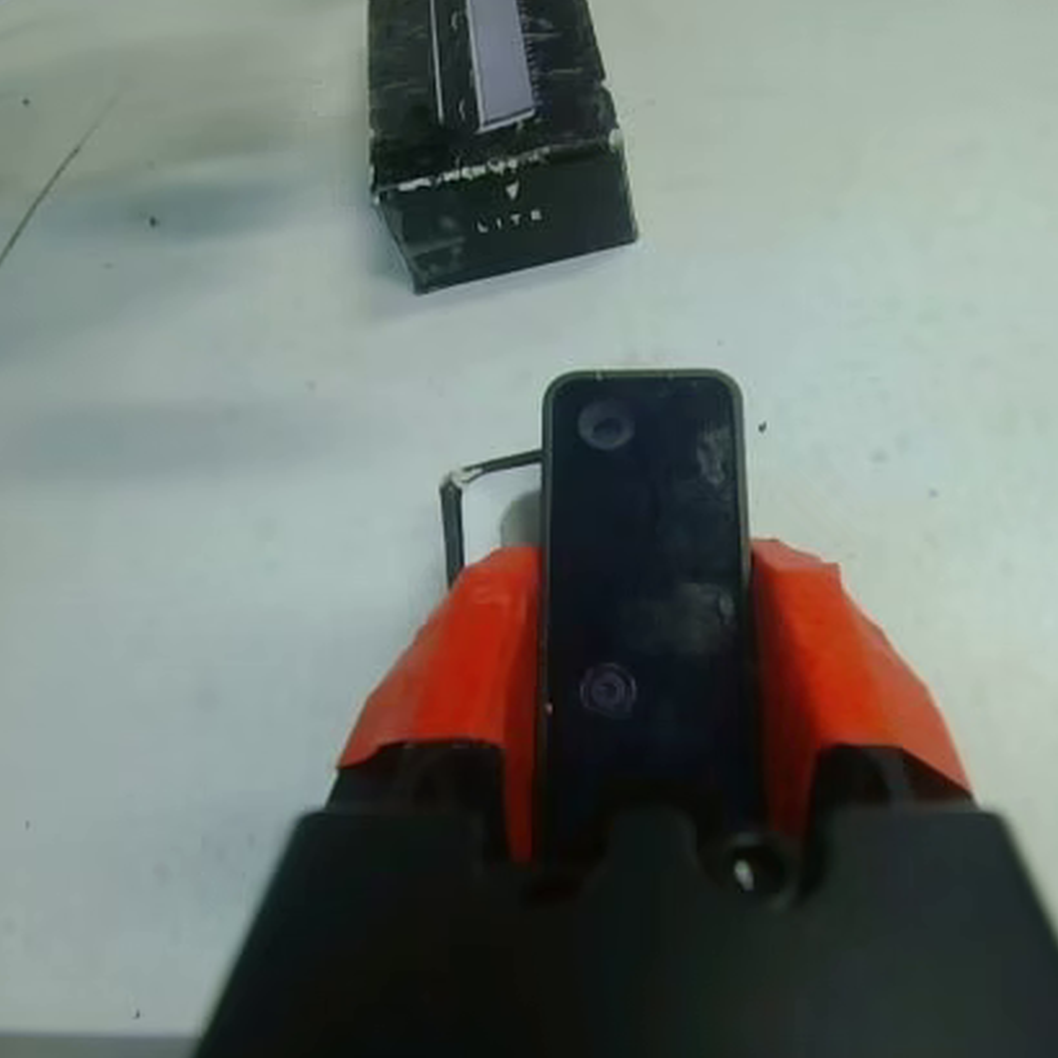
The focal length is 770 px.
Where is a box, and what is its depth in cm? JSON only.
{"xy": [491, 112], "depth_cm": 16.1}
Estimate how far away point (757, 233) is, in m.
0.170
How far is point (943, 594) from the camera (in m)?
0.132
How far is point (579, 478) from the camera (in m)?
0.120
